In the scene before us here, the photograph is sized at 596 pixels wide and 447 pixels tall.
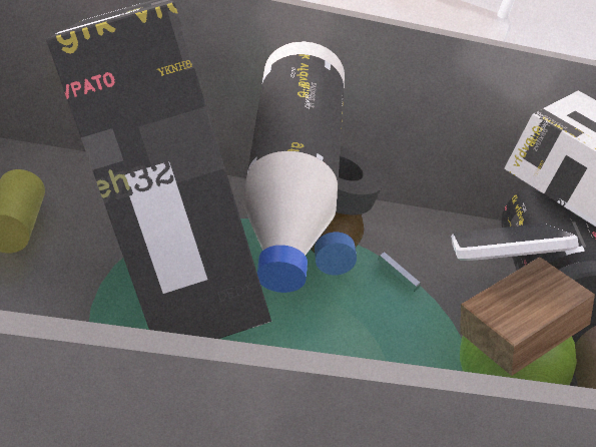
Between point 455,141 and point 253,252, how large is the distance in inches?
8.45

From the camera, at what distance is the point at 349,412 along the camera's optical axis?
35.8 cm

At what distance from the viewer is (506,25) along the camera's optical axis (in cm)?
210.5

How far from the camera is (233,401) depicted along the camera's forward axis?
35.0 centimetres

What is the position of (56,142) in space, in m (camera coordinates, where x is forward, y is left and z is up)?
(0.718, 0.207, 0.069)

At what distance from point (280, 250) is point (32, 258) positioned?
20.8cm

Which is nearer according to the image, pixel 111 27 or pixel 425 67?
pixel 111 27

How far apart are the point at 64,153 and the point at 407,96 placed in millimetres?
295

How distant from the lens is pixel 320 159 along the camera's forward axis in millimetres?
539

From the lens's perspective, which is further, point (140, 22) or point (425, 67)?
point (425, 67)

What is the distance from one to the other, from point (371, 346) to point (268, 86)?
0.655ft

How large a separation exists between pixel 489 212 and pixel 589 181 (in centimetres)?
18.1

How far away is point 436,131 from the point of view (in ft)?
2.391

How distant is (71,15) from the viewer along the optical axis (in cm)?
65.0

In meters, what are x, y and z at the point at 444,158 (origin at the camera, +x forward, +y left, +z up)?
(0.746, -0.130, 0.057)

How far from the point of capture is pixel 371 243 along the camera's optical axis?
0.714 meters

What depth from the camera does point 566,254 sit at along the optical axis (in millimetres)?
604

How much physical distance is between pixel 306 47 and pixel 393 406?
0.326 m

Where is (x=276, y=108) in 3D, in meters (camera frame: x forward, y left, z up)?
(0.568, 0.014, 0.078)

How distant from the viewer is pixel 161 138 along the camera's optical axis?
38.9 cm
